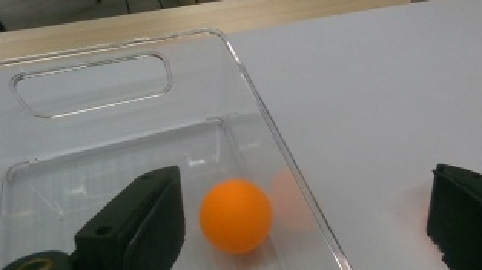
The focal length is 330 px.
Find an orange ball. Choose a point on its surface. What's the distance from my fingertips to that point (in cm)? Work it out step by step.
Where the fingertips would meet: at (301, 186), depth ~ 11.4 cm
Orange ball: at (235, 215), depth ~ 17.2 cm
Ahead = object depth - fingertip depth = 17.2 - 11.4 = 5.8 cm
Right of the fingertips ~ -2.9 cm
Down from the fingertips ~ 1.9 cm
Distance = sqrt(ahead**2 + right**2 + down**2) = sqrt(5.8**2 + (-2.9)**2 + 1.9**2) = 6.8 cm
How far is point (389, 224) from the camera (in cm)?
21.9
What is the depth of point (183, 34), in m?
0.197
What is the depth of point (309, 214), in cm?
13.5
